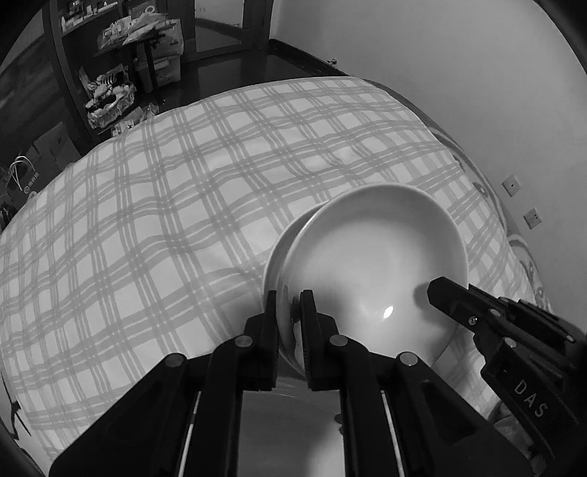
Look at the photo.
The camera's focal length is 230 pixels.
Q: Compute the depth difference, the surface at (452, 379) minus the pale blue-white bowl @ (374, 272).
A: 0.023 meters
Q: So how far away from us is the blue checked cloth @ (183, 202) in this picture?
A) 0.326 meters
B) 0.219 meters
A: B)
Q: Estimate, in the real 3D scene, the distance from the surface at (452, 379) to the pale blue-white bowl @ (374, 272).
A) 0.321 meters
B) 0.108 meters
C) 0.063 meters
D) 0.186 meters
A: D)
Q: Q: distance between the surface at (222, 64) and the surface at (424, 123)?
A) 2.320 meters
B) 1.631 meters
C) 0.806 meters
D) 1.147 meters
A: B)
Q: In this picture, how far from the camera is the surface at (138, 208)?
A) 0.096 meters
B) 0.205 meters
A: B)
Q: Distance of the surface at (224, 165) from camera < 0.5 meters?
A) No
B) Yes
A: B)
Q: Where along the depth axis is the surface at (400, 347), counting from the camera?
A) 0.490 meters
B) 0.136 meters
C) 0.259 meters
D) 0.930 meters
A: B)
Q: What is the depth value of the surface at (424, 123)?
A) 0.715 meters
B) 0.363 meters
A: B)
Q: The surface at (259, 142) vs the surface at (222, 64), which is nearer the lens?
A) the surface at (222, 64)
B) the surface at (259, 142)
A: B)
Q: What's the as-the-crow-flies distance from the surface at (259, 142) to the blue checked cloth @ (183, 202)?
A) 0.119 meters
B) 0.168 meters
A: A)
